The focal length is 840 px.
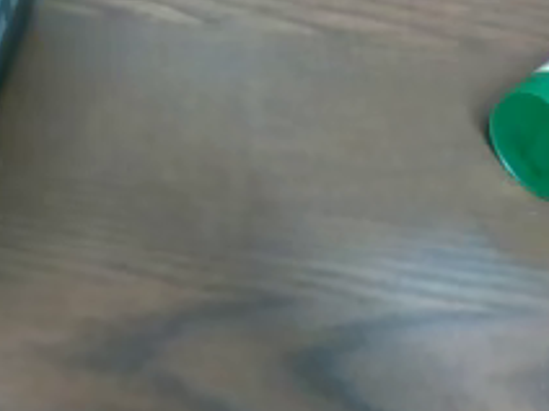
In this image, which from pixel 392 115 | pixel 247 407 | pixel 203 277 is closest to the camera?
pixel 247 407

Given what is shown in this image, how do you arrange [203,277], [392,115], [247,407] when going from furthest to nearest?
[392,115] → [203,277] → [247,407]

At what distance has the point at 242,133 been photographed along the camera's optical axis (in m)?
0.477

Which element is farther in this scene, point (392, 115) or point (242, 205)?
point (392, 115)

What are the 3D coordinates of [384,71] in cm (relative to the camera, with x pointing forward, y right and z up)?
(50.7, 6.7, 8.1)

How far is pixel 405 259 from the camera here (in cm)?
44.0

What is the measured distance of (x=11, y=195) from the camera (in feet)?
1.464

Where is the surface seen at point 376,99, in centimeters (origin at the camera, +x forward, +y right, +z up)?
(49.6, 6.1, 6.2)

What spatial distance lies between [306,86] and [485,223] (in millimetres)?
132

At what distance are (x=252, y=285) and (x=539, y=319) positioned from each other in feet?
0.488

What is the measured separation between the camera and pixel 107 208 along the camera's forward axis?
446 millimetres

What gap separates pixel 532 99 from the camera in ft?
1.401

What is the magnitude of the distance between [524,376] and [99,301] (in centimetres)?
21.3

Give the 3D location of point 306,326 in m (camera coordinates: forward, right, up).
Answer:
(0.418, 0.016, -0.061)

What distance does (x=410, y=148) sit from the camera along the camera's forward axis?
1.568 ft

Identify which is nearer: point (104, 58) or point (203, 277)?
point (203, 277)

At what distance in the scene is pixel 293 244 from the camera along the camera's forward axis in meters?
0.442

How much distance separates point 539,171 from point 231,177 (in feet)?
0.547

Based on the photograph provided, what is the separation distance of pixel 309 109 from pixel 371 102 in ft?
0.124

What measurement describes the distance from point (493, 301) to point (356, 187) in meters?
0.095

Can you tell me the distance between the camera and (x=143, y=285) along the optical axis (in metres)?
0.424

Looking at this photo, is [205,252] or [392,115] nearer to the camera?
[205,252]

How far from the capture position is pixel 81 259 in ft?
1.407
